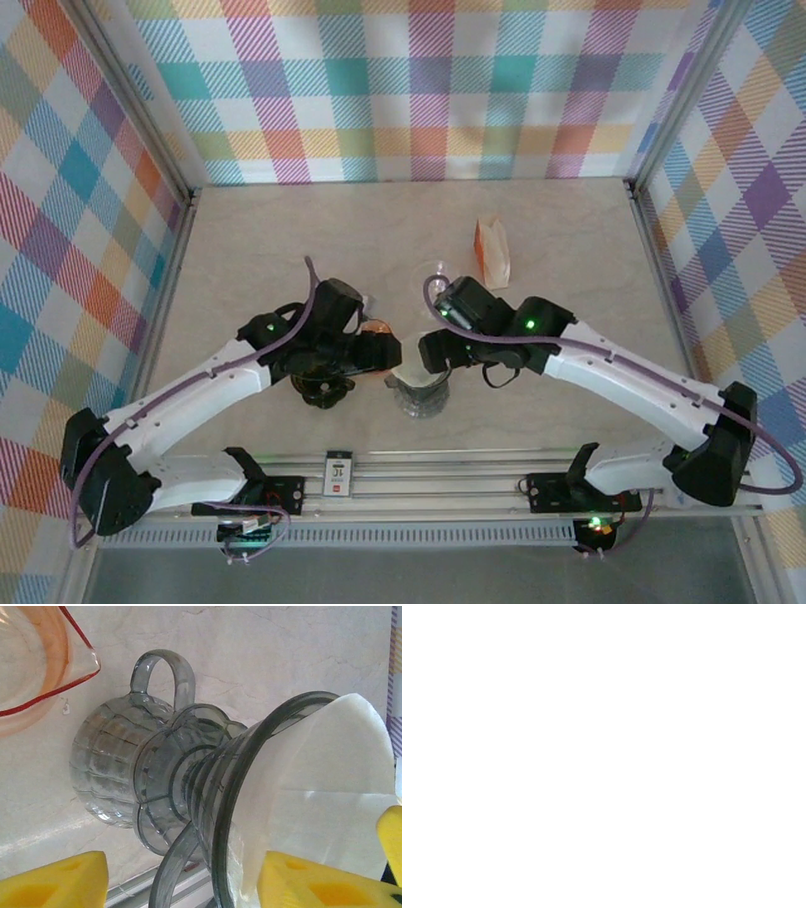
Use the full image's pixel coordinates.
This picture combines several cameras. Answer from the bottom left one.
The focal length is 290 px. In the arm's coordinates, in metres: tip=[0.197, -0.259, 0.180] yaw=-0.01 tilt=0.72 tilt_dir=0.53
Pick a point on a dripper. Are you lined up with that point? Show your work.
Dripper: pixel (243, 770)
Going straight down, the gripper lands at: (53, 784)
Gap right in the image ≈ 0.017 m
Gap up in the image ≈ 0.031 m
Image right, in the arm's axes = (cos(yaw), sin(yaw)) = (cos(-0.01), sin(-0.01)) = (1.000, -0.010)
Image up, in the arm's axes = (-sin(yaw), cos(yaw)) = (0.010, 1.000)
Move = gap right × image right + gap up × image up = 0.017 × (1.000, -0.010) + 0.031 × (0.010, 1.000) = (0.017, 0.031) m
New position = tip + move = (0.197, -0.259) + (0.017, 0.031) = (0.214, -0.228) m
Distance to move = √(0.017² + 0.031²) = 0.035 m
Lined up (within 0.02 m)? 0.035 ≥ 0.02, so no
